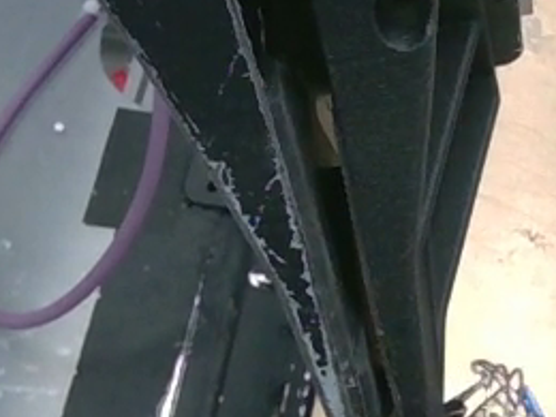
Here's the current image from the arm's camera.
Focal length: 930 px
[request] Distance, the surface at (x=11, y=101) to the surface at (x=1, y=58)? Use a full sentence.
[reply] Taking depth into account, the surface at (x=11, y=101) and the surface at (x=1, y=58) are 0.030 m apart.
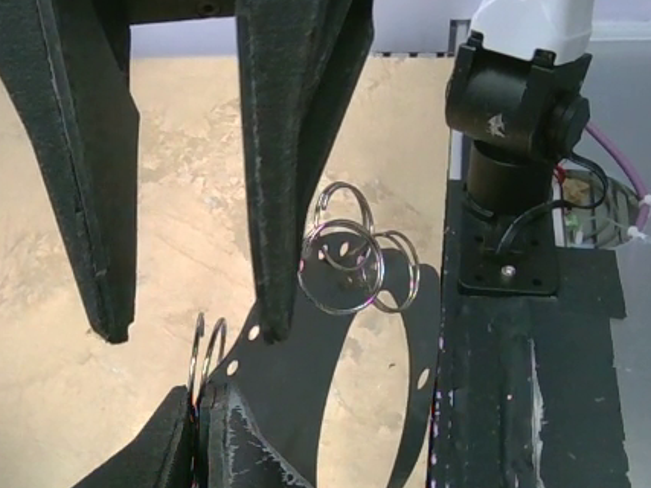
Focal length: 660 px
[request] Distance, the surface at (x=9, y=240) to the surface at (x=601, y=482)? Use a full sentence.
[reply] Taking depth into account, the surface at (x=9, y=240) and the surface at (x=601, y=482) are 0.507 m apart.
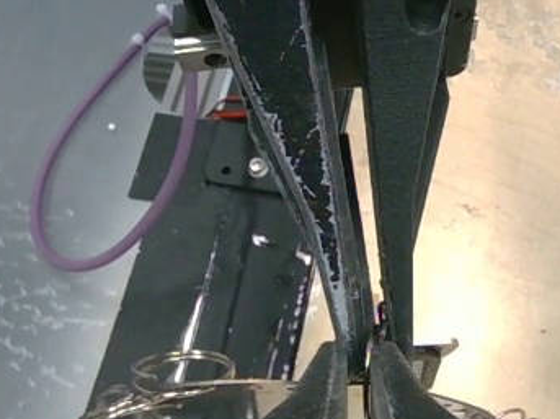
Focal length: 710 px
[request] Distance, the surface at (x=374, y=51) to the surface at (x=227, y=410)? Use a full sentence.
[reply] Taking depth into account, the surface at (x=374, y=51) and the surface at (x=227, y=410) are 0.323 m apart.
